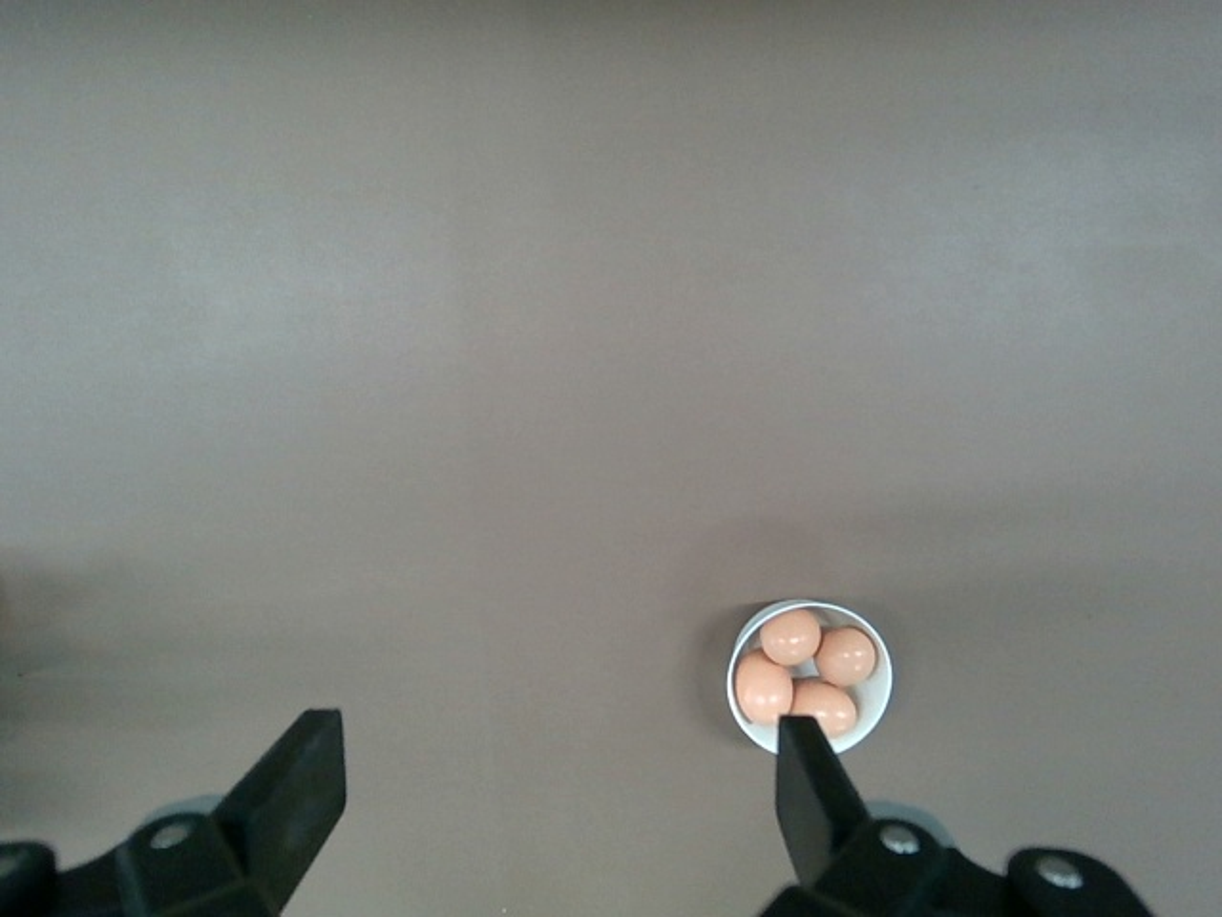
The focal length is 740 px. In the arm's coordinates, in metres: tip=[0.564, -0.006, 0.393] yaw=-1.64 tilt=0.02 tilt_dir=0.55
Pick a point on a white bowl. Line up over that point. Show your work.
White bowl: pixel (871, 696)
Going straight down, the gripper lands at: (600, 487)
Error right in the picture ≈ 0.195 m
Error up in the picture ≈ -0.151 m
Picture right, in the arm's axes = (cos(yaw), sin(yaw)) = (cos(-1.64), sin(-1.64)) = (-0.069, -0.998)
Picture up, in the arm's axes = (-sin(yaw), cos(yaw)) = (0.998, -0.069)
Move = error right × picture right + error up × picture up = 0.195 × (-0.069, -0.998) + (-0.151) × (0.998, -0.069) = (-0.164, -0.184) m
Goal = tip + move = (0.564, -0.006) + (-0.164, -0.184) = (0.400, -0.190) m
Distance to move = √((-0.164)² + (-0.184)²) = 0.246 m
Already lined up (within 0.02 m)? 0.246 ≥ 0.02, so no
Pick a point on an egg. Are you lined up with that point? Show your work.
Egg: pixel (760, 682)
Going straight down, the gripper lands at: (600, 487)
Error right in the picture ≈ 0.113 m
Error up in the picture ≈ -0.137 m
Picture right, in the arm's axes = (cos(yaw), sin(yaw)) = (cos(-1.64), sin(-1.64)) = (-0.069, -0.998)
Picture up, in the arm's axes = (-sin(yaw), cos(yaw)) = (0.998, -0.069)
Move = error right × picture right + error up × picture up = 0.113 × (-0.069, -0.998) + (-0.137) × (0.998, -0.069) = (-0.145, -0.103) m
Goal = tip + move = (0.564, -0.006) + (-0.145, -0.103) = (0.419, -0.109) m
Distance to move = √((-0.145)² + (-0.103)²) = 0.178 m
Lined up (within 0.02 m)? 0.178 ≥ 0.02, so no
